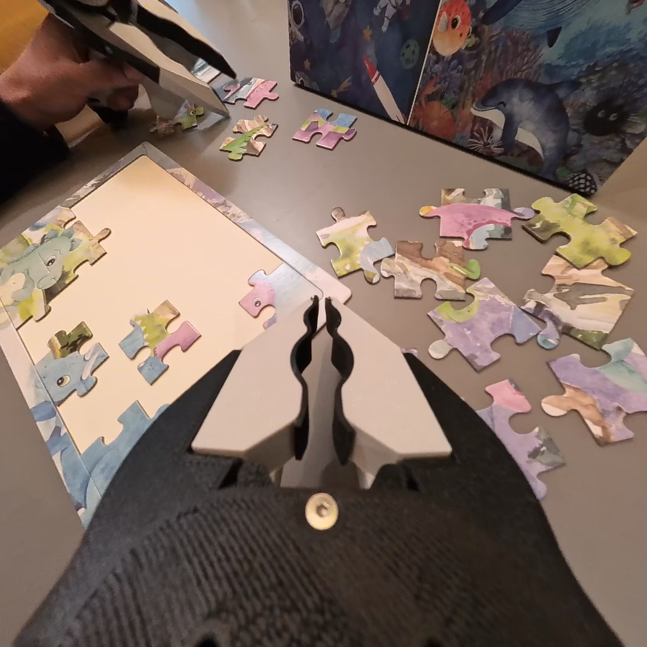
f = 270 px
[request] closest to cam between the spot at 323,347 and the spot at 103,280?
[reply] spot at 323,347
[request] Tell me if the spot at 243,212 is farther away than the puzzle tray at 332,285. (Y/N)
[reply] Y
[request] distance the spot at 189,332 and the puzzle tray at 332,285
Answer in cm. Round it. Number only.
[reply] 11
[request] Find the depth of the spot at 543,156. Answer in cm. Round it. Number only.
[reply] 19
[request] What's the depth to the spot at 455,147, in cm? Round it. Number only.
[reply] 23
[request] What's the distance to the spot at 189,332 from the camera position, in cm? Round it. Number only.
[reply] 20
